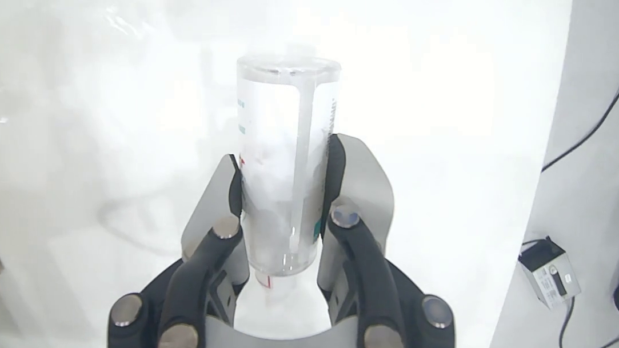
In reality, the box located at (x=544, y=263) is 138 millimeters wide.
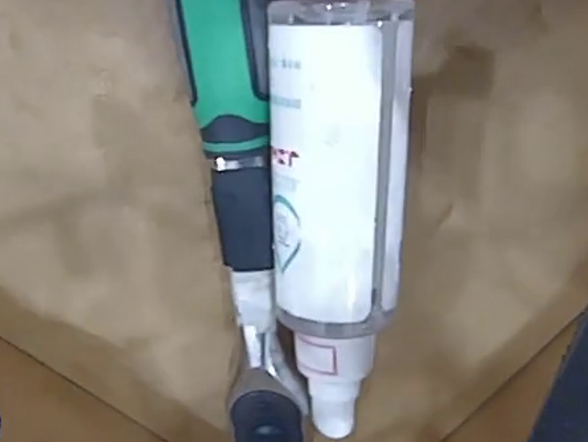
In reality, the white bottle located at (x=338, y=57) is 37 millimeters wide.
